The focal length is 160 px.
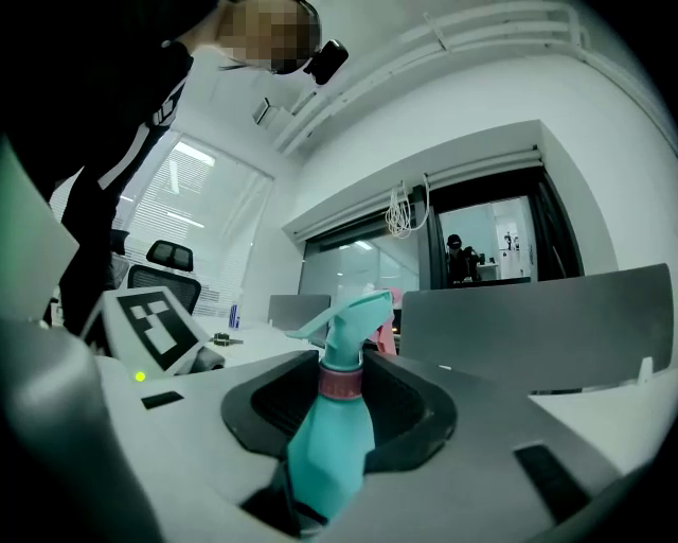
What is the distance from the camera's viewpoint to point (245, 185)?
140.1 cm

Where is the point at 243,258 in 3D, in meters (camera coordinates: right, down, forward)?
(-0.927, -0.144, 1.387)

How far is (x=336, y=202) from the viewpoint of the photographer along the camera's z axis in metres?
1.164

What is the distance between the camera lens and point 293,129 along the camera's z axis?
1.378m

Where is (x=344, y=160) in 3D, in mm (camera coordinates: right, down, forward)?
(31, -912, 1149)

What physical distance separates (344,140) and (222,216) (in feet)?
4.454

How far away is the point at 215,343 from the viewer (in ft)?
1.521

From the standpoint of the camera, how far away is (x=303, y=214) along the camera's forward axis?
137.7cm

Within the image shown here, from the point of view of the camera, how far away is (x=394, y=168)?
0.801m

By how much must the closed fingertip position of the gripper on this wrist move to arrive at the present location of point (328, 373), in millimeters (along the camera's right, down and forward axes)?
(0, 8, -18)

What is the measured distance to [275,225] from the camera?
63.59 inches

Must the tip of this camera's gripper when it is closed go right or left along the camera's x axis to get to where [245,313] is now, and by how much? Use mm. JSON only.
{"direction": "left", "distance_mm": 886}

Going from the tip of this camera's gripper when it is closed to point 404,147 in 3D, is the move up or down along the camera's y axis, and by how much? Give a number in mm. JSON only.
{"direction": "up", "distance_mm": 773}

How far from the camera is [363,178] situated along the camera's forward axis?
918mm

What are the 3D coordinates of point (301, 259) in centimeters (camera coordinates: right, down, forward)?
(-45.5, -16.2, 181.6)

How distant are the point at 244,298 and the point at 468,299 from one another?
1603 mm

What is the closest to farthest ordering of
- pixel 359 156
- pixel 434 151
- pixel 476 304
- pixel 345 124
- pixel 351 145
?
pixel 476 304
pixel 434 151
pixel 359 156
pixel 351 145
pixel 345 124

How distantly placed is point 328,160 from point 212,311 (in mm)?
1737

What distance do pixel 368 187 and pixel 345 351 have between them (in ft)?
3.581

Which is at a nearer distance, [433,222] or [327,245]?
[433,222]

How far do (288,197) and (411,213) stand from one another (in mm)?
1406

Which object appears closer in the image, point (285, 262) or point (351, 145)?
point (351, 145)

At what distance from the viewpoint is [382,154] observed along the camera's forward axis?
86.1cm

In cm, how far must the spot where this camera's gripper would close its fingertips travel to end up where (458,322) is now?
36.7

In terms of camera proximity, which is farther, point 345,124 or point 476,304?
point 345,124

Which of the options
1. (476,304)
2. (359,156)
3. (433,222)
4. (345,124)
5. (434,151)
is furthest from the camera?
(345,124)

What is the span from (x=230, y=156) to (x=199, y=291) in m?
1.394
